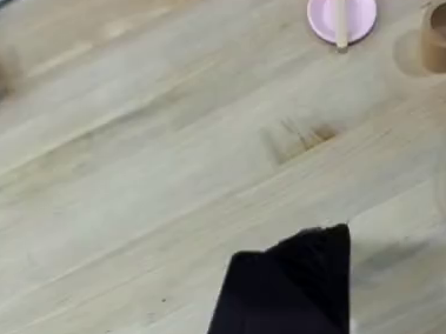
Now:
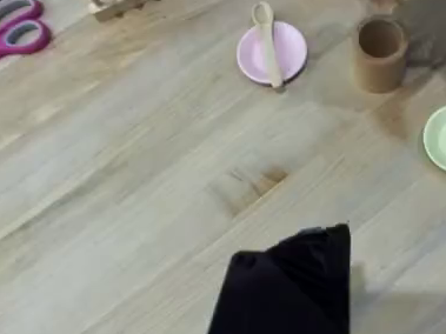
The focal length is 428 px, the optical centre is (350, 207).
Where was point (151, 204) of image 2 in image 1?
[206, 137]
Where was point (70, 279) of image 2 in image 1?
[124, 191]
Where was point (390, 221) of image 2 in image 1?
[422, 197]
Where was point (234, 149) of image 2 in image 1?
[290, 101]
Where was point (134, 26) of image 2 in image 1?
out of view
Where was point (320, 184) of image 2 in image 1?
[365, 149]
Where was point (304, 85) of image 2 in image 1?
[367, 50]
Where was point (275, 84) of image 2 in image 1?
[340, 44]
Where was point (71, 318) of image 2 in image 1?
[121, 226]
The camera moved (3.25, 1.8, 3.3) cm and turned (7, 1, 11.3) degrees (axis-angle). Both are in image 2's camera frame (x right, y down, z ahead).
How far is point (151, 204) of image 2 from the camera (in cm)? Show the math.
Same point in image 1: (206, 137)
Lens distortion: small
Corrected for the turn = (206, 137) rotated by (-7, -1, -11.3) degrees = (193, 219)
Shift in x = 193 − 151 = 42 px
Pixels from centre = 193 − 350 = -157 px
Depth = (focal length × move right − pixels from centre × move ahead) ÷ shift = (428 × 3.25 − (-157) × 3.3) ÷ 42 = (1391 − (-518.1)) ÷ 42 = 1909.1 ÷ 42 = 45.5 cm
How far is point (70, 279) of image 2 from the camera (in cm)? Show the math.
Same point in image 1: (124, 191)
Lens distortion: small
Corrected for the turn = (124, 191) rotated by (-7, -1, -11.3) degrees = (119, 289)
Shift in x = 119 − 70 = 49 px
Pixels from centre = 119 − 350 = -231 px
Depth = (focal length × move right − pixels from centre × move ahead) ÷ shift = (428 × 3.25 − (-231) × 3.3) ÷ 49 = (1391 − (-762.3)) ÷ 49 = 2153.3 ÷ 49 = 43.9 cm
